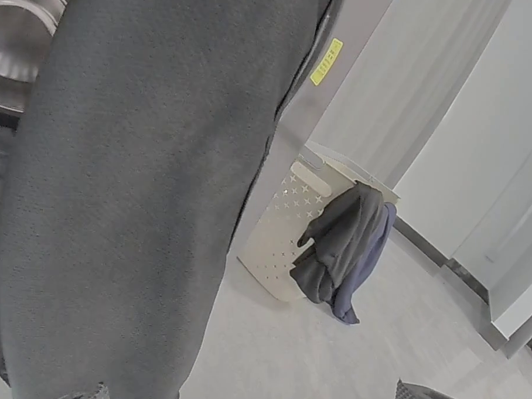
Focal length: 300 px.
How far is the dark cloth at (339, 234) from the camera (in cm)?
60.5
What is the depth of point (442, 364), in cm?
90.3
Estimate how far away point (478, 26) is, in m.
1.40
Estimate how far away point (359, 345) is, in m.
0.76
